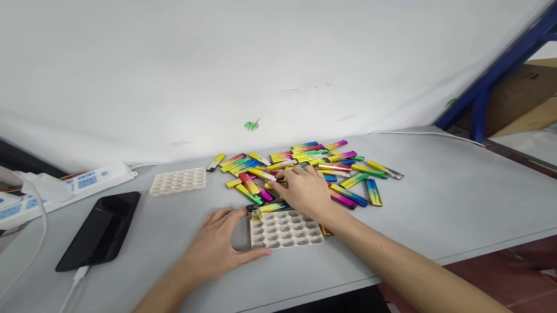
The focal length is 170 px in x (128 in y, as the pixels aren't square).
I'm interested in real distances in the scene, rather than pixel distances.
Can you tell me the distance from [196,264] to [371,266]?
23.2cm

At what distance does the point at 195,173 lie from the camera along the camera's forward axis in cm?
40.0

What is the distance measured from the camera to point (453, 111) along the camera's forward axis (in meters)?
0.57

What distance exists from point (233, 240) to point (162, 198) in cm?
20.0

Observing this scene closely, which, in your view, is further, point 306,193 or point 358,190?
point 358,190

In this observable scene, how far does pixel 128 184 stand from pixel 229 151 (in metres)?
0.26

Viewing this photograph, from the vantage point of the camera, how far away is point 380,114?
1.609 ft

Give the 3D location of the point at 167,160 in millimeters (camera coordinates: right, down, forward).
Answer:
(-304, 14, 441)

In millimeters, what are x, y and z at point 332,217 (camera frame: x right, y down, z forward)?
(81, 122, 258)

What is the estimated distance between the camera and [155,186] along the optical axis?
0.37 meters

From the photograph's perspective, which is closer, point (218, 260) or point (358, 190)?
point (218, 260)

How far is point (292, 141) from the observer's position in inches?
20.19

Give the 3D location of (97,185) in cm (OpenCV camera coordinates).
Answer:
(-41.1, 8.7, 35.8)

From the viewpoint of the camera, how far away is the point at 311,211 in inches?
10.57

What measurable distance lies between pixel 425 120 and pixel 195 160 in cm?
73.9

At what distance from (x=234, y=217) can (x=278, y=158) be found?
232 millimetres

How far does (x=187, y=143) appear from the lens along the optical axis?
16.98 inches

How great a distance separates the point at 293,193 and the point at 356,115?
0.36 m

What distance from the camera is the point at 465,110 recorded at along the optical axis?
0.56m

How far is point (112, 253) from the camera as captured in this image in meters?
0.26
